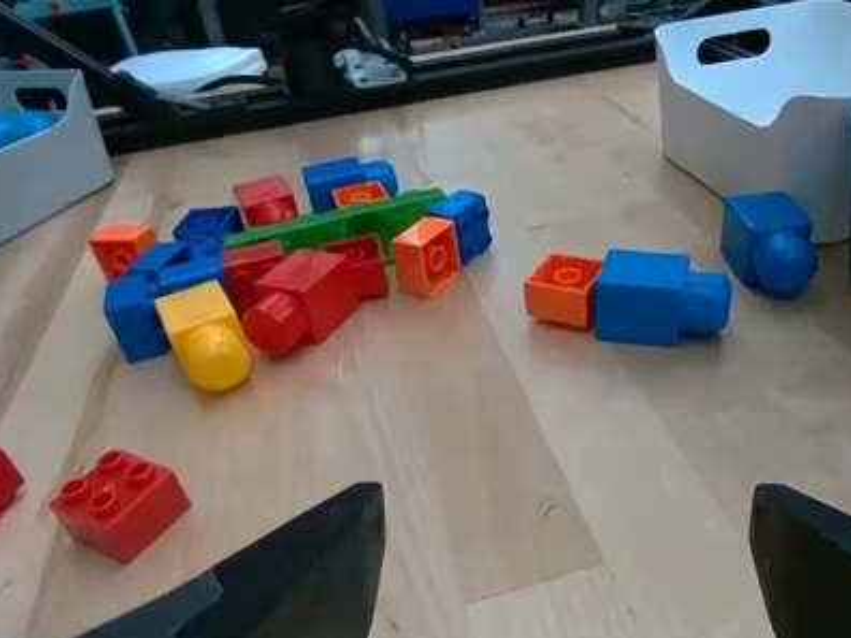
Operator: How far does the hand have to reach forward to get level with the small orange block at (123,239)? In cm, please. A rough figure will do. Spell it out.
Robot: thirty-one centimetres
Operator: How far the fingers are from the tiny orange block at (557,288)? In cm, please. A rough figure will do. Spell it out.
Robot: twenty-three centimetres
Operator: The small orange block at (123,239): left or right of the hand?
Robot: left
